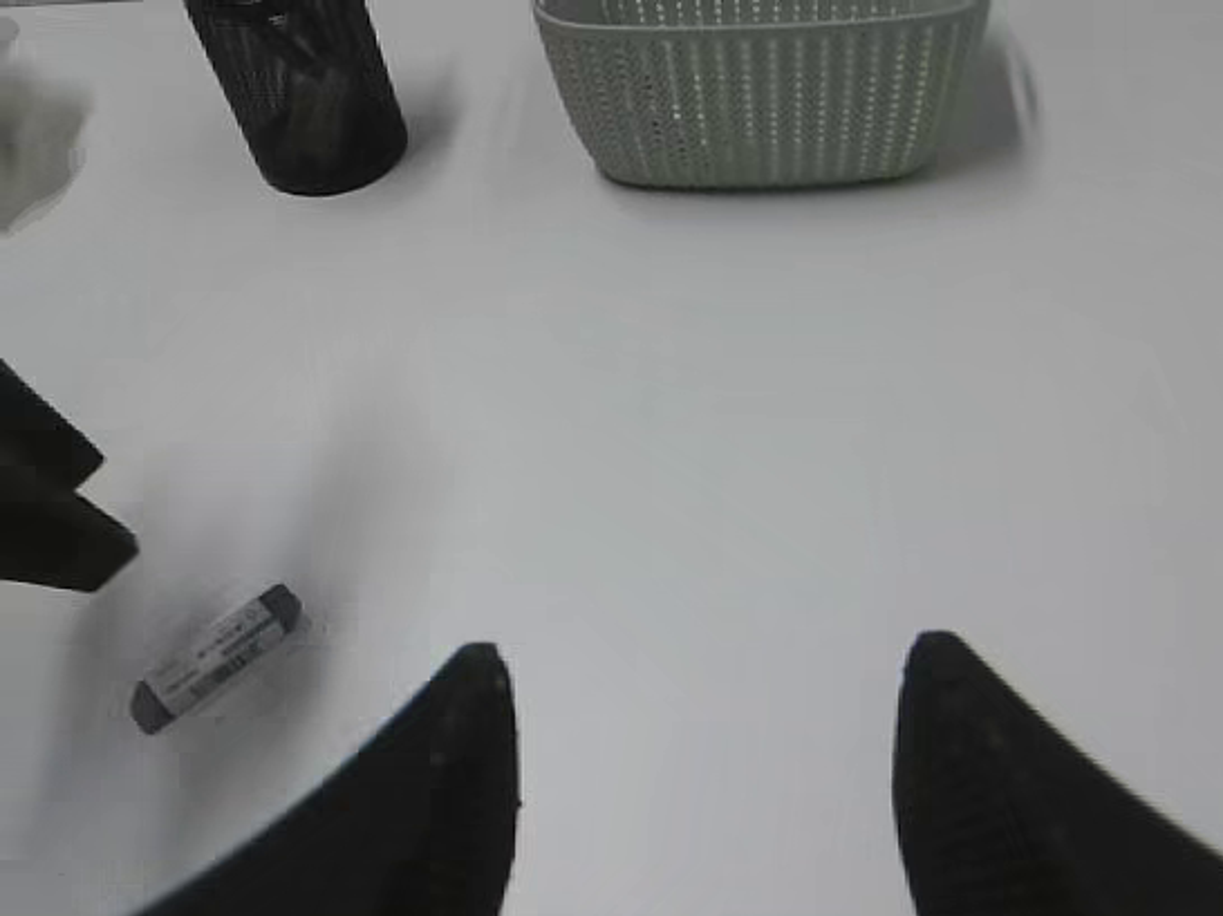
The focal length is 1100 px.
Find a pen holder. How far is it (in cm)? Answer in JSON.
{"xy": [299, 92], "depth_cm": 50.5}
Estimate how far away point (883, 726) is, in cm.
35.3
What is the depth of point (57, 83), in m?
0.614
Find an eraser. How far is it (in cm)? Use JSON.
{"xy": [216, 655], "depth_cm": 37.5}
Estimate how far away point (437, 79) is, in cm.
59.3
